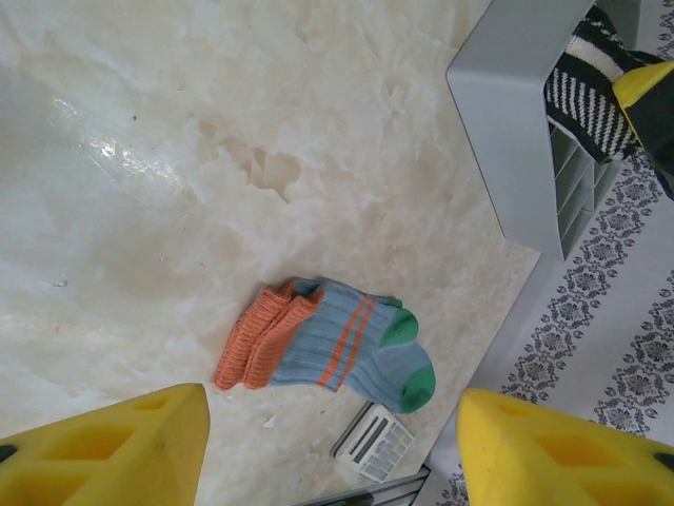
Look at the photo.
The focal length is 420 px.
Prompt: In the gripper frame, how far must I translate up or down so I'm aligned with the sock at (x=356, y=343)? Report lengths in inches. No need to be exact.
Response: Down: 6 inches

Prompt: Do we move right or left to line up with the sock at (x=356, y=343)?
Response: Right

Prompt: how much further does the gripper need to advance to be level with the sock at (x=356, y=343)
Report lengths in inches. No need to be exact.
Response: 9 inches

